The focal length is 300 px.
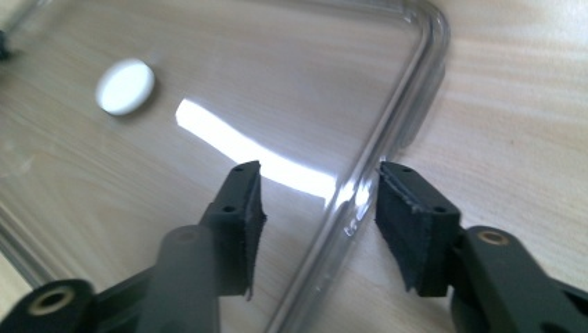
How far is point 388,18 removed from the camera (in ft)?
0.49

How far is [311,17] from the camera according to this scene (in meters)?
0.17

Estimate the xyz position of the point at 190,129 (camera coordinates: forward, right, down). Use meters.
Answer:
(0.157, -0.053, -0.020)

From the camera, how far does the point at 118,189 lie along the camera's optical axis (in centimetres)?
15.5

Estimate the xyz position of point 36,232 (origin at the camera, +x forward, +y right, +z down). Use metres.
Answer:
(0.159, -0.137, 0.035)

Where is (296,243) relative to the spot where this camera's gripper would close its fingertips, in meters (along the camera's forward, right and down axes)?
(0.006, -0.008, 0.022)

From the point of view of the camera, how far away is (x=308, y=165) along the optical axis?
130 millimetres

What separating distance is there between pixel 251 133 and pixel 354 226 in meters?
0.07

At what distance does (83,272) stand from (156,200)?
4.7 cm

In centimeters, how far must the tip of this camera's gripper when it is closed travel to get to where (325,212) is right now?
1.3

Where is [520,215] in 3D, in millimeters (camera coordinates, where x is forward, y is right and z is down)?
(101, 77, 16)

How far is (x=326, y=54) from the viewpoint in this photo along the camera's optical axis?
15.1cm

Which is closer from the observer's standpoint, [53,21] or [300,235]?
[300,235]

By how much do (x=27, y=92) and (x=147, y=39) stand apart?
4.03 inches

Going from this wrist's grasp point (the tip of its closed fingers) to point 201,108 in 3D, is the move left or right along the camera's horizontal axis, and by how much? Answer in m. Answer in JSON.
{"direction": "left", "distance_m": 0.058}

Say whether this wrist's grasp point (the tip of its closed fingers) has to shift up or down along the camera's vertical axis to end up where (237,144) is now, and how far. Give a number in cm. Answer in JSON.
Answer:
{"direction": "up", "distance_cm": 1.9}

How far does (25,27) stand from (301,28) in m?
0.26

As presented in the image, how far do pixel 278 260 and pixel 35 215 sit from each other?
0.14 m

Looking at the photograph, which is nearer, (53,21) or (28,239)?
(28,239)

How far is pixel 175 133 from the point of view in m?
0.16

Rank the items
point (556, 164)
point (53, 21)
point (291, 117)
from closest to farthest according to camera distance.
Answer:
point (556, 164) < point (291, 117) < point (53, 21)

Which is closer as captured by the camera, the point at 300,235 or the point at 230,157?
the point at 300,235

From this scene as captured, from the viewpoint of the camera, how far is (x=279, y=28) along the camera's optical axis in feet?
0.55

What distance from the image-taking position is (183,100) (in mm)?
167

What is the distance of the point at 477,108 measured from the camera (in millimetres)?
119

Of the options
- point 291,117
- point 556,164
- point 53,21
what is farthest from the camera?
point 53,21

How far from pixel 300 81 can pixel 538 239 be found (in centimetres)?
11.4
